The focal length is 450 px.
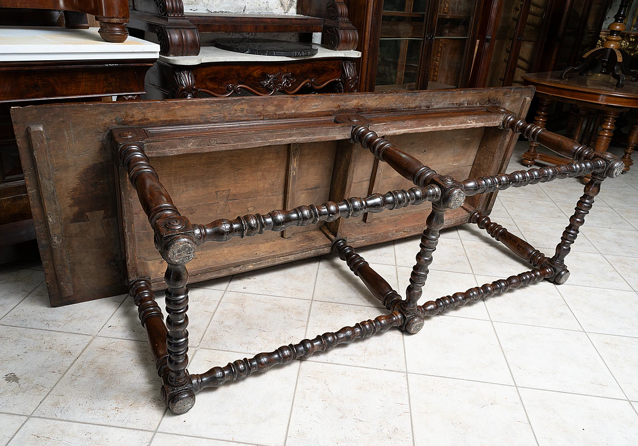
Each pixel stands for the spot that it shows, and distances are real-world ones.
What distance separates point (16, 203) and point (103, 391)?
112cm

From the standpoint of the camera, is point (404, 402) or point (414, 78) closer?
point (404, 402)

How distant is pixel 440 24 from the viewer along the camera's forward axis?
394 cm

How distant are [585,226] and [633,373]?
1590 mm

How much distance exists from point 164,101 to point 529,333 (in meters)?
1.91

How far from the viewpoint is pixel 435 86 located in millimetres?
4199

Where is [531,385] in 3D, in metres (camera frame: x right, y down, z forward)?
(0.86, 0.66, 1.84)

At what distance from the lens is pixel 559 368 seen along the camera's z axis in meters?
1.95

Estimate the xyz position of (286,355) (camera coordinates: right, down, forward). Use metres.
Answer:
(-0.12, 0.50, 1.71)

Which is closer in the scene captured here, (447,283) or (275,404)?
(275,404)

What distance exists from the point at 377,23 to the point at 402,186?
143 cm

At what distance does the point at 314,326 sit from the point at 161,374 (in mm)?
691

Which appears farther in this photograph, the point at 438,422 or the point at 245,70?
the point at 245,70

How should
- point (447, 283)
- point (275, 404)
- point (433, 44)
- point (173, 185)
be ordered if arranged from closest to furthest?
point (275, 404) → point (173, 185) → point (447, 283) → point (433, 44)

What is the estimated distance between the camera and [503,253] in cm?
281

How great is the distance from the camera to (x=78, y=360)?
1.72 meters

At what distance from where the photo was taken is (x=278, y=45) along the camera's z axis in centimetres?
301

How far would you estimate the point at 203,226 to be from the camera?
1.36 m

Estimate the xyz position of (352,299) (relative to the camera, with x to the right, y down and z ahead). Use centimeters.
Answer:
(16, 38, 222)

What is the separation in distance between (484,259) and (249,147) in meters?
1.62

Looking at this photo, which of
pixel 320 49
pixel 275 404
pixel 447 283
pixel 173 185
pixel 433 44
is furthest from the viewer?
pixel 433 44

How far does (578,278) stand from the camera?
2.63 metres

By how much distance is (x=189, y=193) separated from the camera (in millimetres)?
2012
